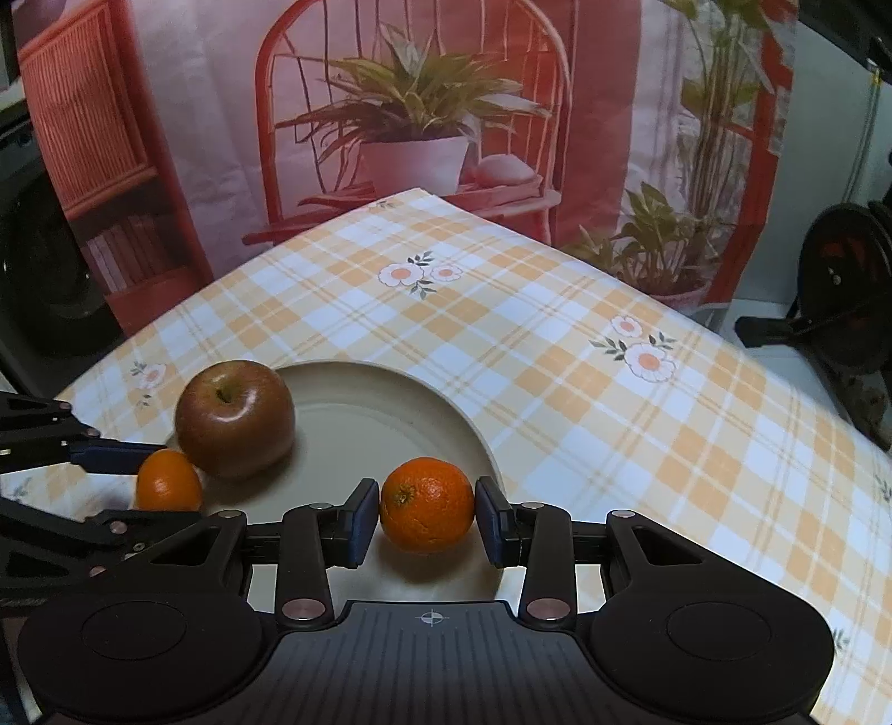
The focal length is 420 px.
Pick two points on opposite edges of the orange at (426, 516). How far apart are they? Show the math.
Real size ≈ 3.3 cm
Endpoints: (426, 457), (426, 552)
Size in pixels = 552 − 457 = 95 px
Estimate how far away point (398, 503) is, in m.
0.135
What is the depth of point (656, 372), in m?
0.257
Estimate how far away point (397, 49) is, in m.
0.373
